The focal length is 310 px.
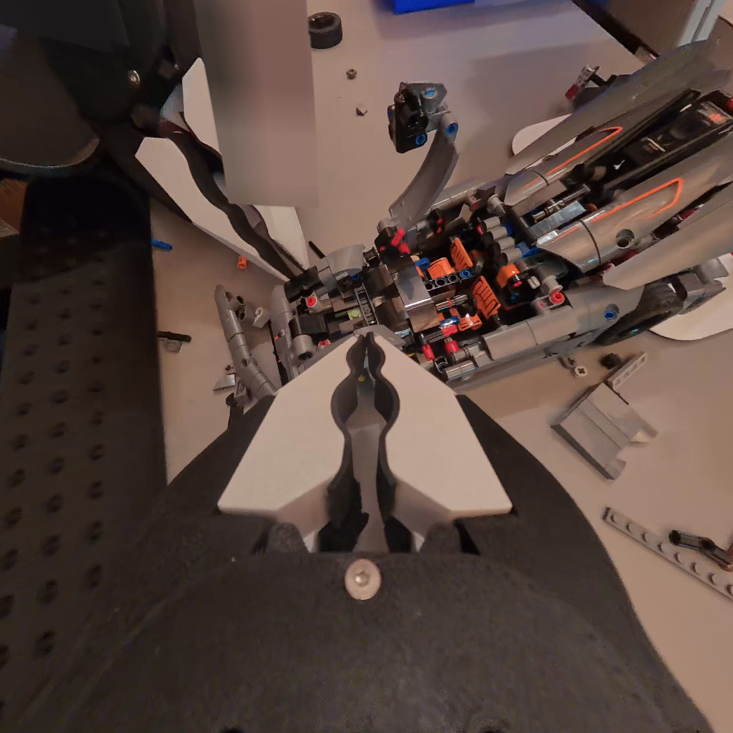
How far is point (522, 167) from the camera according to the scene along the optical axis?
0.173 m

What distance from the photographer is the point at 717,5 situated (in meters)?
0.195

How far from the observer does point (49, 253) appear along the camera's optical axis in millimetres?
238

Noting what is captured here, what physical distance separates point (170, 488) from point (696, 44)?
0.289 m

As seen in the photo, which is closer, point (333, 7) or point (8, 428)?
point (8, 428)

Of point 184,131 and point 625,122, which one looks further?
point 184,131

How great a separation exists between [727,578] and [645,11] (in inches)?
21.33

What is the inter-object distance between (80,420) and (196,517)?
0.190m

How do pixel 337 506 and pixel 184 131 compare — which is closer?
pixel 337 506

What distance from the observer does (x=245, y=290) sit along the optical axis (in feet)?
0.791

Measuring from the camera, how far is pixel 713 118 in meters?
0.137

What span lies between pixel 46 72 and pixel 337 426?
331mm

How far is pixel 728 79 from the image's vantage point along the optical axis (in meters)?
0.142

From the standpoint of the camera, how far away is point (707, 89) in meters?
0.142

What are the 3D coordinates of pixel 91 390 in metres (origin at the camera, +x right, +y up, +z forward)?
(-0.175, -0.015, 0.196)

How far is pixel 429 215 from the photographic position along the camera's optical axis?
0.628ft

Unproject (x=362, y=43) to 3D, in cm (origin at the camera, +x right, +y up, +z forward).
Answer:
(-0.5, 36.8, 35.1)

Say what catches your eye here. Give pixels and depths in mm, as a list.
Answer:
- black tyre [325,29]: 340 mm
- long grey plate [674,551]: 160 mm
- grey plate block [603,428]: 180 mm
- black perforated board [59,396]: 195 mm
